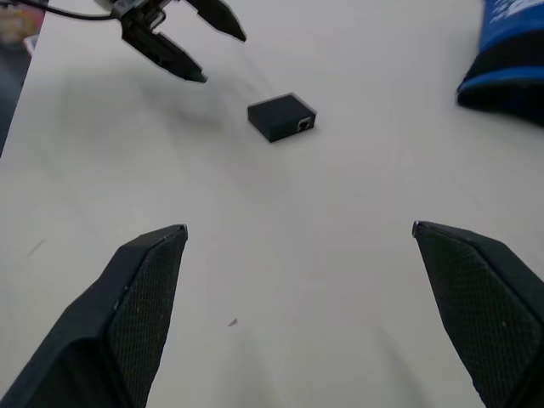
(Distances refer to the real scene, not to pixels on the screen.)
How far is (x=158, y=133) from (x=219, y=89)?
3.77 inches

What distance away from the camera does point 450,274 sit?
0.275 ft

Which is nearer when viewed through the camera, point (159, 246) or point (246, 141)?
point (159, 246)

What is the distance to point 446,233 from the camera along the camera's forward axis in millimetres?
87

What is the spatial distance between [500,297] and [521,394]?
0.057 feet

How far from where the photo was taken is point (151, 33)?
0.30 meters

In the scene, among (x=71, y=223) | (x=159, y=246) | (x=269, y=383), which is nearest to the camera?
(x=159, y=246)

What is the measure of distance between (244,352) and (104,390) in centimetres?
13.5

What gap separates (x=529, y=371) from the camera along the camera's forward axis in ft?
0.20

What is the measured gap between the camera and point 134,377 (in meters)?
0.07

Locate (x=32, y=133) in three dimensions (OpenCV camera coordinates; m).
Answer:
(-0.234, -0.070, 0.330)

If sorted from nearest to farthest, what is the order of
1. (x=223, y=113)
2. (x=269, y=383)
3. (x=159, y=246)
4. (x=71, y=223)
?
1. (x=159, y=246)
2. (x=269, y=383)
3. (x=71, y=223)
4. (x=223, y=113)

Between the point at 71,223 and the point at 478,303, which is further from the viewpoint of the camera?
the point at 71,223

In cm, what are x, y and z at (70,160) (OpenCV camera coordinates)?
(-17.9, -4.0, 30.3)

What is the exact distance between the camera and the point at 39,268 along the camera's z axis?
0.23 metres

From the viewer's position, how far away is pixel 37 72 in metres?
0.40

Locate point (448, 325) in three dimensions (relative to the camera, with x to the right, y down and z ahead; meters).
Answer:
(0.046, 0.031, 0.085)

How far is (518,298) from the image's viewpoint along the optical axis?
6.1cm

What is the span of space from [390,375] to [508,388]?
120 millimetres

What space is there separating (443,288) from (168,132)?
0.30 meters

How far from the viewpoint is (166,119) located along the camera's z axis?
13.52 inches

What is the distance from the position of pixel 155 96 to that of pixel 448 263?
0.36 meters

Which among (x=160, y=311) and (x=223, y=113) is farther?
(x=223, y=113)
